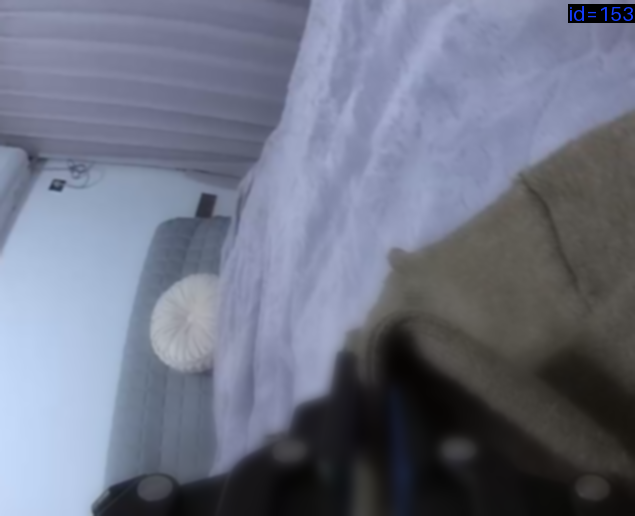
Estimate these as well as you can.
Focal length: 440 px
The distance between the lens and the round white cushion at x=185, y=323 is 1.48 m.
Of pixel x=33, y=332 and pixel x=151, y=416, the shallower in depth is pixel x=151, y=416.
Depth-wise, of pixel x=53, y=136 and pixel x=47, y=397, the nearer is pixel x=47, y=397.
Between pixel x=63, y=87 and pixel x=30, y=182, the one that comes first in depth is pixel x=63, y=87.
